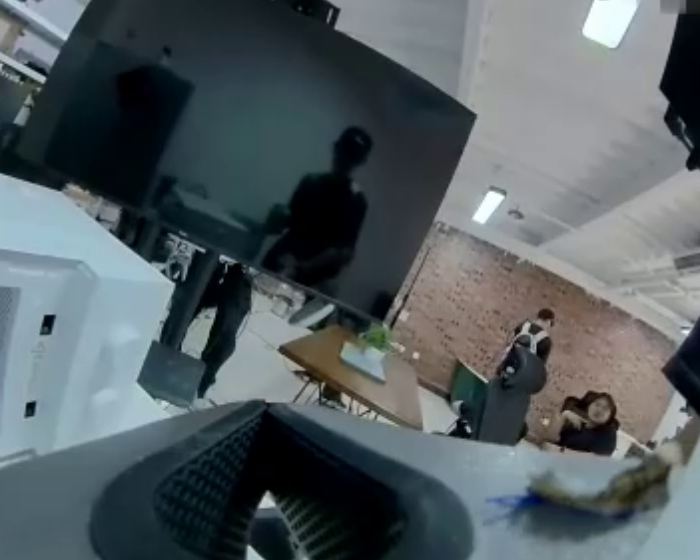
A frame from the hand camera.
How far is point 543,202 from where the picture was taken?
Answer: It's roughly 345.6 centimeters from the lens.
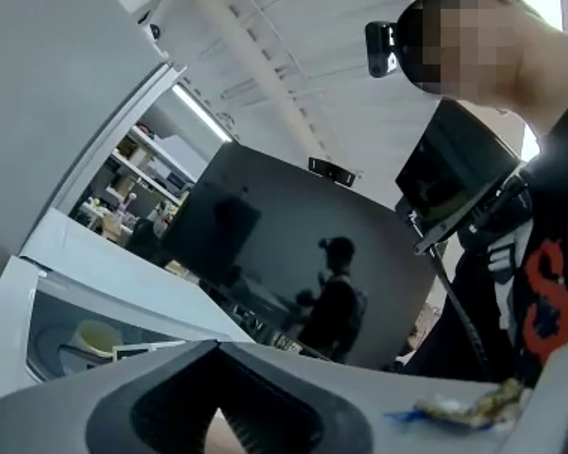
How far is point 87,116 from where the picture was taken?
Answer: It's roughly 38.1 centimeters from the lens.
